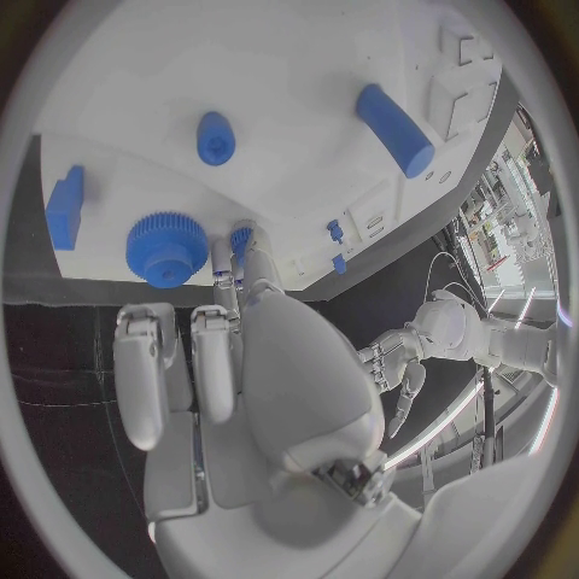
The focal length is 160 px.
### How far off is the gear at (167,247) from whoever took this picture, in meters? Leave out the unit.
0.088

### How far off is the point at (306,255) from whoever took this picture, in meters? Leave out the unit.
0.216

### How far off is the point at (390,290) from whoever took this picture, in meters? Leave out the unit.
0.809

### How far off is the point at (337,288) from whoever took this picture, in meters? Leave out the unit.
0.586

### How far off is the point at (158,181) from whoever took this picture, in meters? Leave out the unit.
0.067

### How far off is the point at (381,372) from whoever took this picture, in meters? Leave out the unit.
0.272

